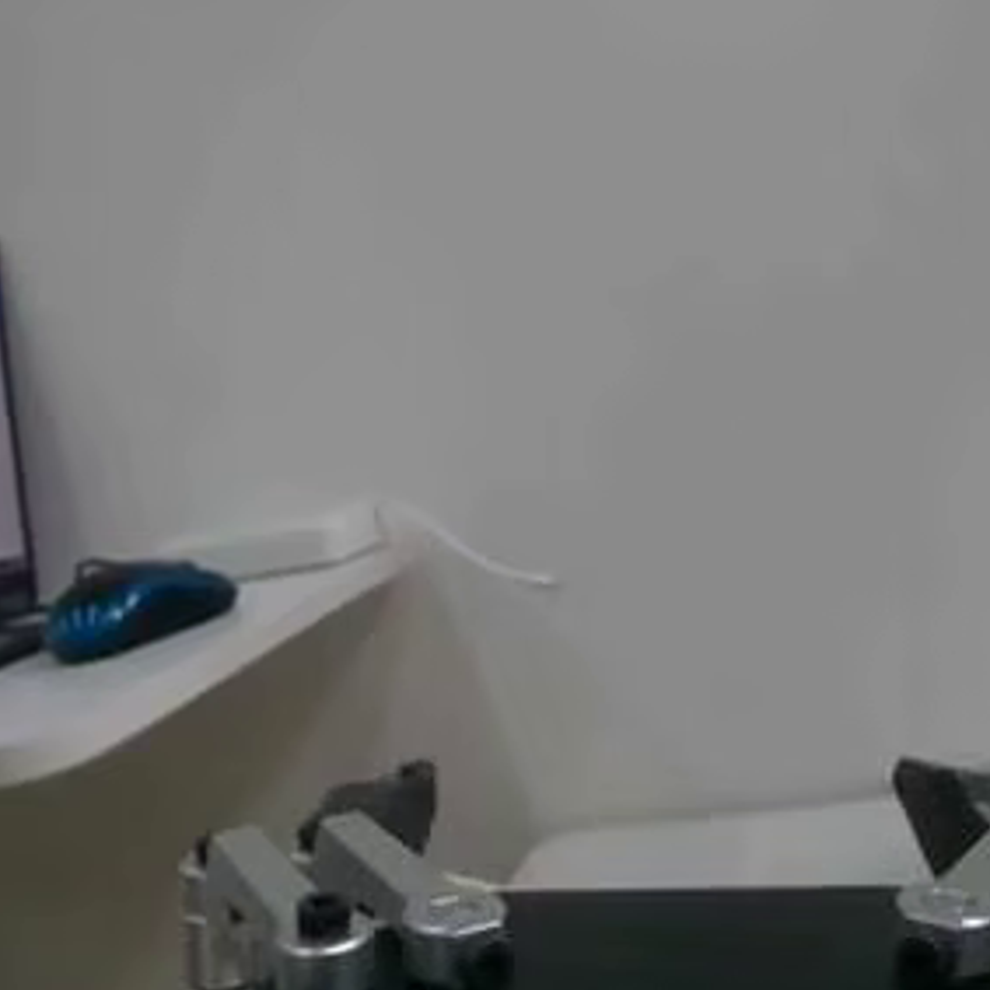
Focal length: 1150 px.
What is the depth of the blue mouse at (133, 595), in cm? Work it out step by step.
Physical size ≈ 7.3 cm
Edges: (47, 627), (205, 569)
Size in pixels = sqrt((205 - 47)^2 + (627 - 569)^2) = 168 px
Depth = focal length * physical size / size in pixels = 1150 * 7.3 / 168 = 50.0 cm
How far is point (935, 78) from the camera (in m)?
0.62
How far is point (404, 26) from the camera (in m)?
0.68
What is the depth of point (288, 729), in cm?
76.8
